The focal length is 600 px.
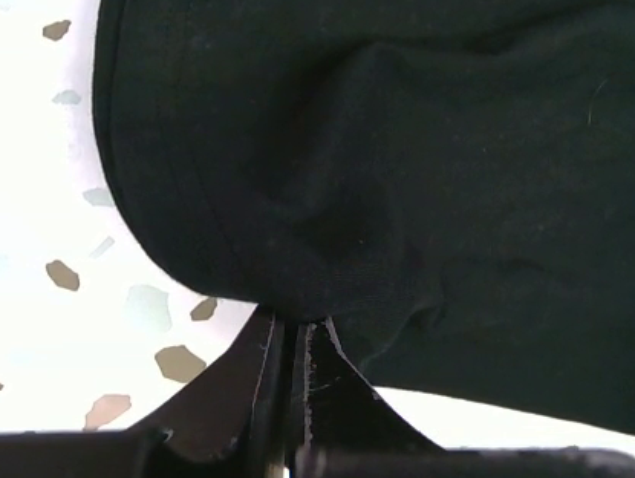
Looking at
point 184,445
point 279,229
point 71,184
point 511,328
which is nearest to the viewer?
point 184,445

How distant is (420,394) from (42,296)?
0.167 m

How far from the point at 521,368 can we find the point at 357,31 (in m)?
0.182

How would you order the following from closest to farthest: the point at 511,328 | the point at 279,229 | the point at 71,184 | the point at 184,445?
the point at 184,445
the point at 71,184
the point at 279,229
the point at 511,328

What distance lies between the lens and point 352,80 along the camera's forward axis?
208 mm

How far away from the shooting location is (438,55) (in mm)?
216

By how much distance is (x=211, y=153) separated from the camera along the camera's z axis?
0.211 meters

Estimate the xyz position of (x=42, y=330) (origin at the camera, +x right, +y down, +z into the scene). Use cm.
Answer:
(-9.9, 3.3, 21.7)

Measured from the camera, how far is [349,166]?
0.736 feet

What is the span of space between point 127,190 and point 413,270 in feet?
0.388

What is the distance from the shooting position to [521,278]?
26.6cm

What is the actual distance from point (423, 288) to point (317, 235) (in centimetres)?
5.7

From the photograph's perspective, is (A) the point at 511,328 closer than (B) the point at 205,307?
No

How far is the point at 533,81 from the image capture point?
9.04 inches

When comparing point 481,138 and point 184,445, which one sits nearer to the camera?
point 184,445

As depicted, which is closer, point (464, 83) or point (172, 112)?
point (172, 112)

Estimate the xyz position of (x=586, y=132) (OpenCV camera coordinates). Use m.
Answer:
(0.114, -0.045, 0.247)

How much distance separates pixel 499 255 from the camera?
0.259 m

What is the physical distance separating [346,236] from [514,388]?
0.426ft

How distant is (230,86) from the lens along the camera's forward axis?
0.668 feet

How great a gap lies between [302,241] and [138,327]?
70 mm

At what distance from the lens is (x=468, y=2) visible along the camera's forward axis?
21.2 centimetres

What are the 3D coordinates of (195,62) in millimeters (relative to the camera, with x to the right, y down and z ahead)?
(-41, -59, 197)
